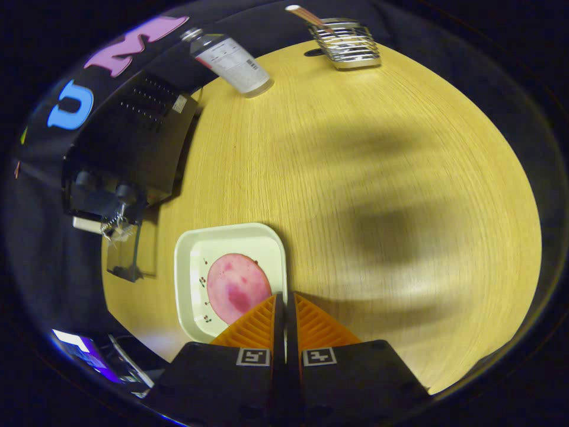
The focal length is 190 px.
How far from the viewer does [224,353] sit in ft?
0.190

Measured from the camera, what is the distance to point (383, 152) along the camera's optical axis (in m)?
0.139

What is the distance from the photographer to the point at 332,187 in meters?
0.154

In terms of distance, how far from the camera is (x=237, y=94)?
0.891 ft

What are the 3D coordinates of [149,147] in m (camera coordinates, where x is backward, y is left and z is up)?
(-0.214, 0.194, 0.112)

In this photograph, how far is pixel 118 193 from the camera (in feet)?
0.608

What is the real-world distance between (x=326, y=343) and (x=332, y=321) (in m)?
0.024

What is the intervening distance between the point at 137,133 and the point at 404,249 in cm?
34.6

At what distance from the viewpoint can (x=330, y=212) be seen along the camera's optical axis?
15.0cm

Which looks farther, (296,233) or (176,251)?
(176,251)

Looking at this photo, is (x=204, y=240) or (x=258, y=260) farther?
(x=204, y=240)

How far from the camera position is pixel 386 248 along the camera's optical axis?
0.123 meters

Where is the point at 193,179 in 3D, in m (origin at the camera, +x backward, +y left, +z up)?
(-0.251, 0.129, 0.055)

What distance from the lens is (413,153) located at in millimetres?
127

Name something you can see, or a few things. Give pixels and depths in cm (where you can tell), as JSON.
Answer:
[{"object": "wire holder", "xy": [348, 41]}, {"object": "white square plate", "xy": [195, 249], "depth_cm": 20.7}, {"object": "black toaster oven", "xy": [137, 136], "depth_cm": 19.4}, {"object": "clear bottle", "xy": [231, 59]}, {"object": "wooden table", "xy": [374, 178], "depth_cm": 13.9}]

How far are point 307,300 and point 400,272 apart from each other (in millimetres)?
72

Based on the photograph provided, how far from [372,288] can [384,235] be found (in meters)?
0.045

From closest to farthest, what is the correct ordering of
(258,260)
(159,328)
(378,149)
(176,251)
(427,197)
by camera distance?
(427,197)
(378,149)
(258,260)
(176,251)
(159,328)
